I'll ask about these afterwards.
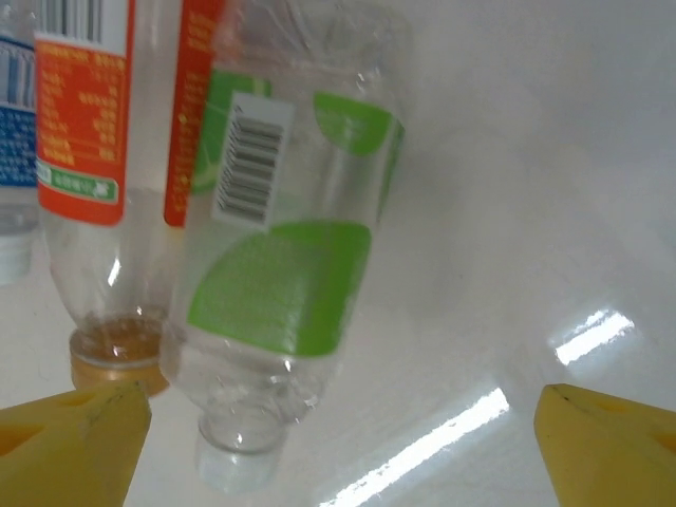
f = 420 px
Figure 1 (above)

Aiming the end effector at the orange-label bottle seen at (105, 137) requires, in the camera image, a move up.
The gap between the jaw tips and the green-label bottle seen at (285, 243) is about 4.3 cm.
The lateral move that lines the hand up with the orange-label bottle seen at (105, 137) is 6.6 cm to the left.
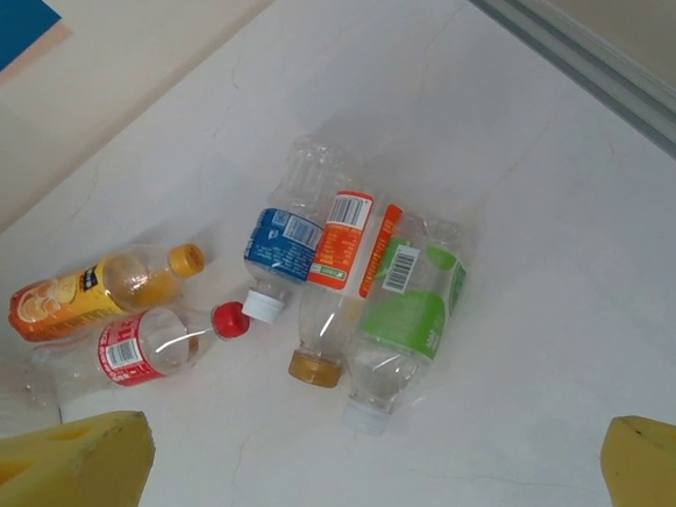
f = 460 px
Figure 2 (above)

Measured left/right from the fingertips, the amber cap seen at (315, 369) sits 4.4 cm to the left.
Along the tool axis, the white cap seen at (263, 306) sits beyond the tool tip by 24.9 cm.
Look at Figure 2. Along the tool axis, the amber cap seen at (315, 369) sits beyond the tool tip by 20.2 cm.
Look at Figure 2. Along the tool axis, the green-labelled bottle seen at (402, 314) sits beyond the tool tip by 19.8 cm.
